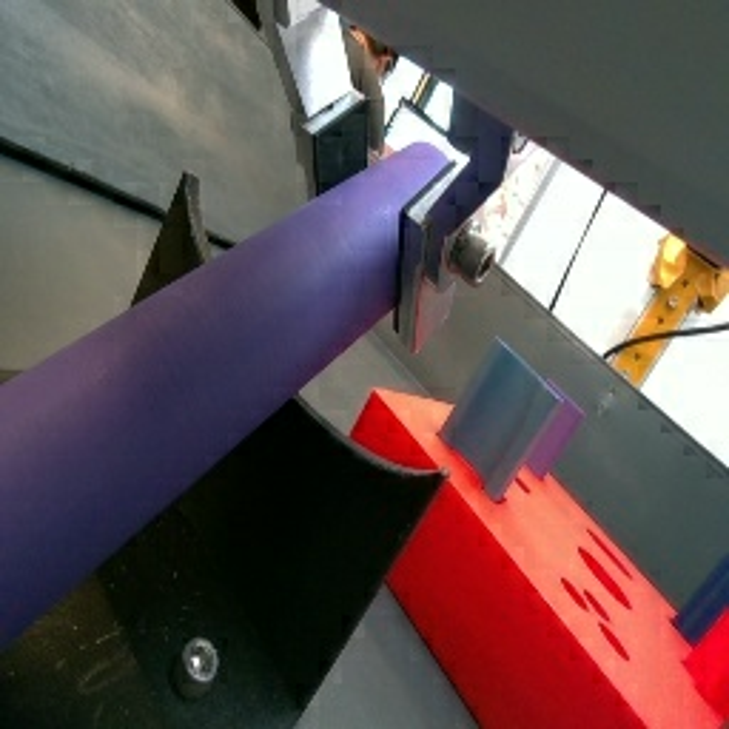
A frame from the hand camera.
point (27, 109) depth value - 268 millimetres
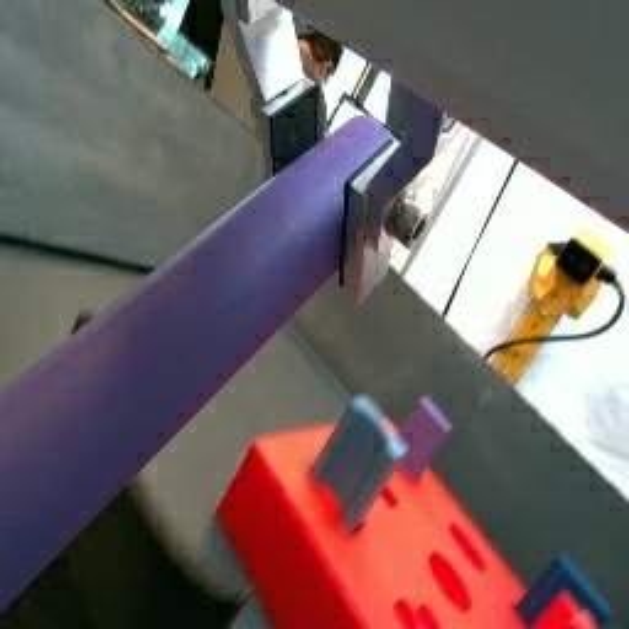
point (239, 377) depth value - 395 millimetres
